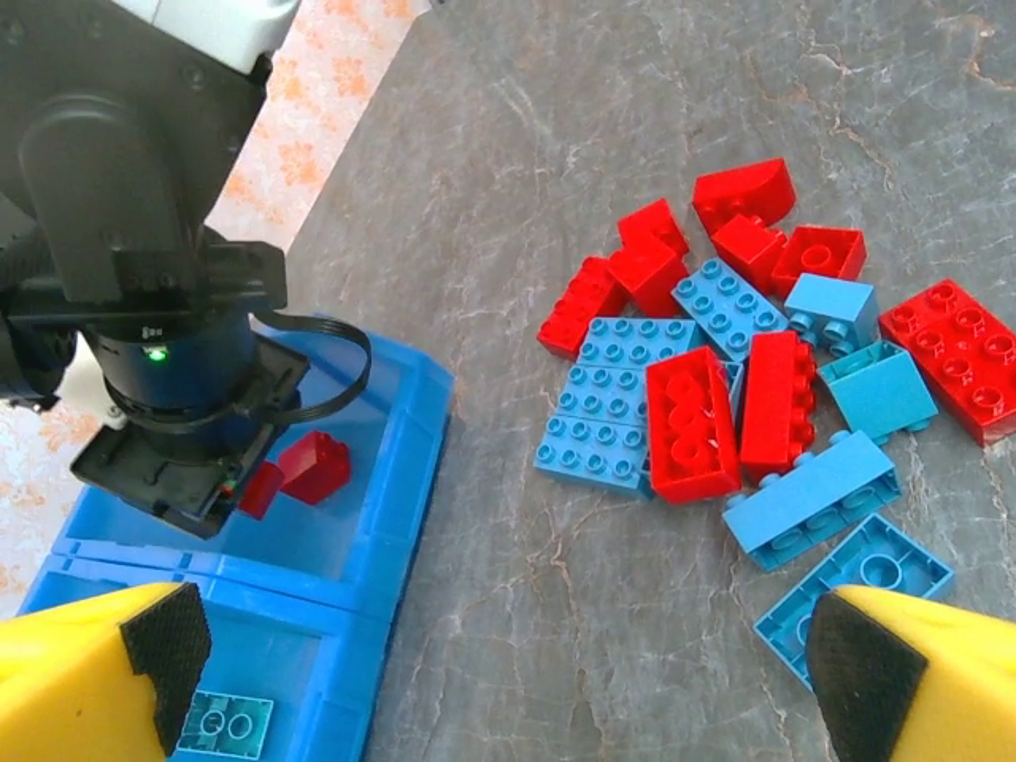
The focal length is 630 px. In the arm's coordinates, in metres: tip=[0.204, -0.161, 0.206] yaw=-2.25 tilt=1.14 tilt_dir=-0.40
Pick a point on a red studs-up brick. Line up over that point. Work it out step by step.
Red studs-up brick: pixel (315, 467)
Spot straight below the gripper: (794, 733)
Error right in the image ≈ -0.260 m
Error up in the image ≈ 0.171 m
Image right, in the arm's axes = (cos(yaw), sin(yaw)) = (cos(-2.25), sin(-2.25)) = (-0.628, -0.778)
Image up, in the arm's axes = (-sin(yaw), cos(yaw)) = (0.778, -0.628)
Move = error right · image right + error up · image up = -0.260 · (-0.628, -0.778) + 0.171 · (0.778, -0.628) = (0.296, 0.095) m
Target = tip + move = (0.204, -0.161) + (0.296, 0.095) = (0.500, -0.066) m
Length of the move = √(0.296² + 0.095²) = 0.311 m
Already lined up (within 0.02 m)? 0.311 ≥ 0.02, so no
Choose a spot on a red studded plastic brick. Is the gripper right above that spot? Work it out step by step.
Red studded plastic brick: pixel (692, 445)
Spot straight below the gripper: (794, 733)
Error right in the image ≈ -0.006 m
Error up in the image ≈ 0.104 m
Image right, in the arm's axes = (cos(yaw), sin(yaw)) = (cos(-2.25), sin(-2.25)) = (-0.628, -0.778)
Image up, in the arm's axes = (-sin(yaw), cos(yaw)) = (0.778, -0.628)
Move = error right · image right + error up · image up = -0.006 · (-0.628, -0.778) + 0.104 · (0.778, -0.628) = (0.085, -0.061) m
Target = tip + move = (0.204, -0.161) + (0.085, -0.061) = (0.289, -0.222) m
Length of the move = √(0.085² + (-0.061)²) = 0.105 m
Lined up (within 0.02 m)? 0.105 ≥ 0.02, so no
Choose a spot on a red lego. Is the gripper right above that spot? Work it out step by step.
Red lego: pixel (961, 345)
Spot straight below the gripper: (794, 733)
Error right in the image ≈ 0.102 m
Error up in the image ≈ 0.129 m
Image right, in the arm's axes = (cos(yaw), sin(yaw)) = (cos(-2.25), sin(-2.25)) = (-0.628, -0.778)
Image up, in the arm's axes = (-sin(yaw), cos(yaw)) = (0.778, -0.628)
Move = error right · image right + error up · image up = 0.102 · (-0.628, -0.778) + 0.129 · (0.778, -0.628) = (0.036, -0.160) m
Target = tip + move = (0.204, -0.161) + (0.036, -0.160) = (0.240, -0.321) m
Length of the move = √(0.036² + (-0.160)²) = 0.164 m
Lined up (within 0.02 m)? 0.164 ≥ 0.02, so no
